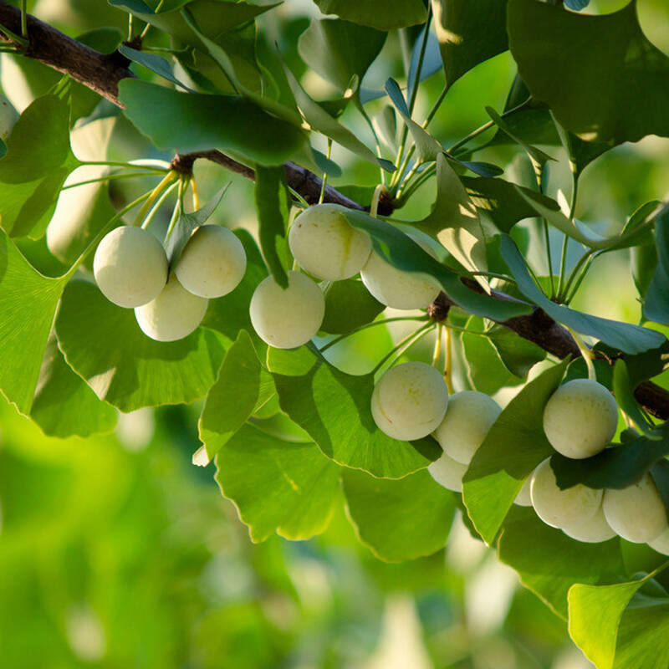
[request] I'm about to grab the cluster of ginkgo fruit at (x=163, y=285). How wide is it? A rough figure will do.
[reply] The width of the cluster of ginkgo fruit at (x=163, y=285) is 5 cm.
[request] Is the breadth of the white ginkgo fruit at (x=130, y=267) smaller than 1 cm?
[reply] no
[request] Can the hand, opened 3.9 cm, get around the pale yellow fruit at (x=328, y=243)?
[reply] yes
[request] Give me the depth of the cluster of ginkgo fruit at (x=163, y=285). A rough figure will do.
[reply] The cluster of ginkgo fruit at (x=163, y=285) appears at a camera distance of 36 cm.
